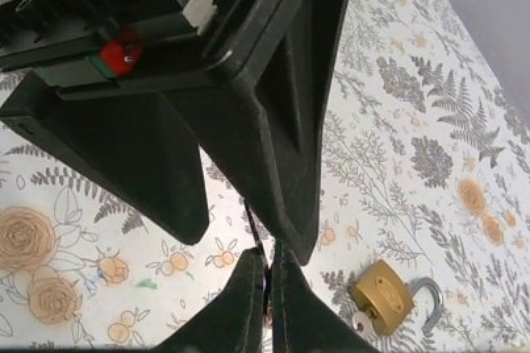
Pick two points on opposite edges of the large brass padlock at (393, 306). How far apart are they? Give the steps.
Real size ≈ 4.5 cm
Opposite edges: (383, 333), (403, 282)
Apparent size = √((403 − 383)² + (333 − 282)²) = 55 px
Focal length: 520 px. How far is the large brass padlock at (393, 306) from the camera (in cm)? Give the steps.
Distance = focal length × real size ÷ apparent size = 520 × 4.5 ÷ 55 = 42.5 cm
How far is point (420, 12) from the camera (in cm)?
62.1
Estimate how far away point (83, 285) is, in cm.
31.0
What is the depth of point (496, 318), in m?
0.487
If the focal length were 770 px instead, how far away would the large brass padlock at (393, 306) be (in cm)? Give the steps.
Distance = focal length × real size ÷ apparent size = 770 × 4.5 ÷ 55 = 63.0 cm
